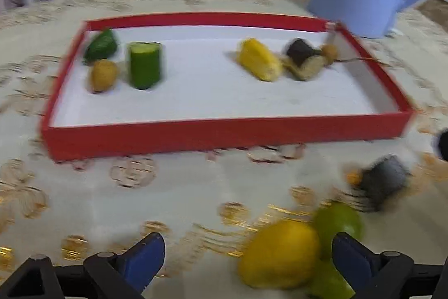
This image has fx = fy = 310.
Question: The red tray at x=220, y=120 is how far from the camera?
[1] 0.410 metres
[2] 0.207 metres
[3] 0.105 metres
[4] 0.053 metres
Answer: 2

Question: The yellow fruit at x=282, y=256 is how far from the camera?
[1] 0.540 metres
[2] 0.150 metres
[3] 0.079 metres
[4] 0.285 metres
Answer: 2

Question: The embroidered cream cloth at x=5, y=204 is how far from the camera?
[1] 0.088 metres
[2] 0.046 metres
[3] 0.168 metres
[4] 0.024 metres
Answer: 3

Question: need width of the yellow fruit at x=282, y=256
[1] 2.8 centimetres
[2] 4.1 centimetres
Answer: 2

